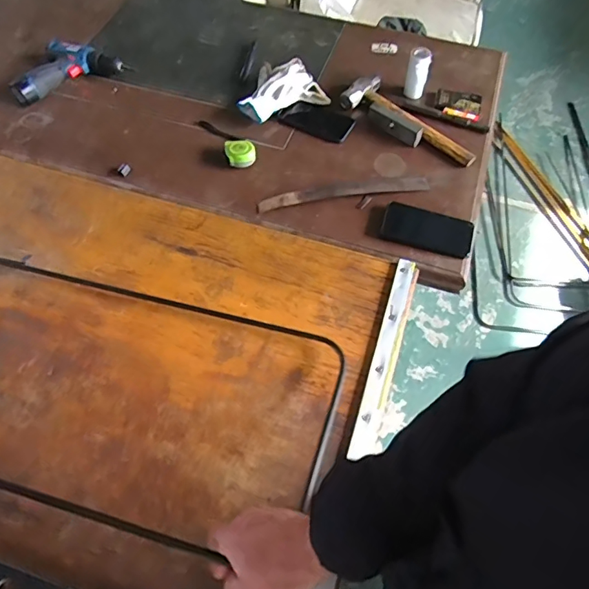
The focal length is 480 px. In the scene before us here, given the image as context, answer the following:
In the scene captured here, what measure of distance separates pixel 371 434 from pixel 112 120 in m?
0.84

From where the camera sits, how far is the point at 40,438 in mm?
724

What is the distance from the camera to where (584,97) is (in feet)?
6.90

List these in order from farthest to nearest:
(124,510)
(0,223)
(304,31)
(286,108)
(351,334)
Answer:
(304,31) > (286,108) > (0,223) > (351,334) > (124,510)

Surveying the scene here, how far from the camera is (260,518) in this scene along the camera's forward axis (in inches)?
20.31

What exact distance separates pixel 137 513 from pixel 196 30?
1.08 metres

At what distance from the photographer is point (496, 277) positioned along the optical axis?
1.69 metres

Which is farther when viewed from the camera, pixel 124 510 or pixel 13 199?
pixel 13 199

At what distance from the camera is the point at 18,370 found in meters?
0.77

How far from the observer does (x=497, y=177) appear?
187.3 cm

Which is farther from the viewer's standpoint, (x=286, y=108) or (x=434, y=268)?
(x=286, y=108)

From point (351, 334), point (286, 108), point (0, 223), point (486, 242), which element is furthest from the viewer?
point (486, 242)

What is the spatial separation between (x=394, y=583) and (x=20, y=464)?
1.798 feet

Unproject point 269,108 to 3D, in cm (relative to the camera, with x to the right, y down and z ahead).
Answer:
(-5.2, -39.7, 100.6)

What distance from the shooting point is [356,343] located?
76.7cm

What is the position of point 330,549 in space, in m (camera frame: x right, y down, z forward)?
(0.034, 0.236, 0.454)

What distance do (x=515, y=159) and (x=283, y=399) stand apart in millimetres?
1669

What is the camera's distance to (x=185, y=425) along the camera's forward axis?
72.4cm

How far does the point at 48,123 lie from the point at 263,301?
2.130 feet

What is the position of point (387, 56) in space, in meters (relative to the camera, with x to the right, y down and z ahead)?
(0.231, -0.588, 1.146)

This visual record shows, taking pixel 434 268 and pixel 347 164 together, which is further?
pixel 347 164

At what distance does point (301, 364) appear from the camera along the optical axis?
0.76m

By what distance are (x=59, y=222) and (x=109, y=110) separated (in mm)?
311
